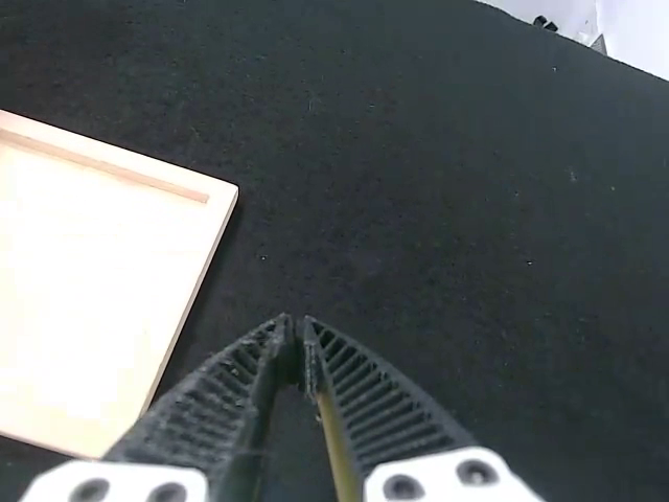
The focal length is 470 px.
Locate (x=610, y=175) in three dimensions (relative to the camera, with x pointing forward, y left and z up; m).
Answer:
(0.288, -0.162, 0.046)

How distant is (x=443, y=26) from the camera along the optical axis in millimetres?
337

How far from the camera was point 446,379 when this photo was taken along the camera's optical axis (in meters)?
0.20

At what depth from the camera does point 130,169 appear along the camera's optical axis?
20.8cm

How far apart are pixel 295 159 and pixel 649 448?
20.6 cm

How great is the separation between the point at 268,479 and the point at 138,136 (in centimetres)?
16.3

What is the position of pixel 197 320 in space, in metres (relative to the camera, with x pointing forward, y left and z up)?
(0.184, 0.058, -0.027)

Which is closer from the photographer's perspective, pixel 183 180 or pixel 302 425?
pixel 302 425

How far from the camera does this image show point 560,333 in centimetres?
22.0

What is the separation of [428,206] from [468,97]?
100mm

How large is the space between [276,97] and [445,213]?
11.2 centimetres

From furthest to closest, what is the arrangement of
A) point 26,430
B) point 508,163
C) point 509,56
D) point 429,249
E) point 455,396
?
point 509,56, point 508,163, point 429,249, point 455,396, point 26,430

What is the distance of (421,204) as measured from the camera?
0.24 metres

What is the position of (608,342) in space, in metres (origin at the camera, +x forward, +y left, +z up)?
(0.223, -0.124, -0.043)

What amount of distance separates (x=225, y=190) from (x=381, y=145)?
0.09m

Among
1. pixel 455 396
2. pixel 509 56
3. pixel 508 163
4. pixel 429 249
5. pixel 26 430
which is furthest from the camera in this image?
pixel 509 56

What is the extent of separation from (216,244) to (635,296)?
0.684 ft

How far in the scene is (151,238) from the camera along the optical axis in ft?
0.64

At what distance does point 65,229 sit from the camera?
0.623 feet

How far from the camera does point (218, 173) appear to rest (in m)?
0.22

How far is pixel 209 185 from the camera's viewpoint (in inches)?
8.48

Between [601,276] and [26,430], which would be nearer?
[26,430]

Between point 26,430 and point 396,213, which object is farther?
point 396,213
